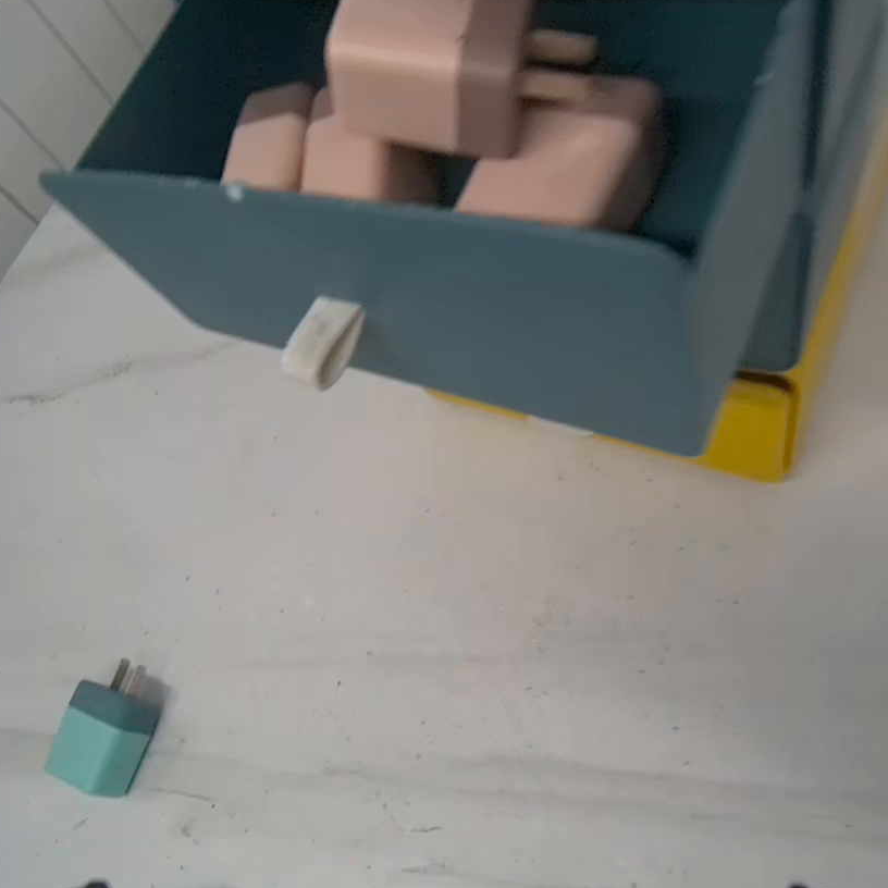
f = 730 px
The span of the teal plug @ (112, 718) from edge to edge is 0.044 metres.
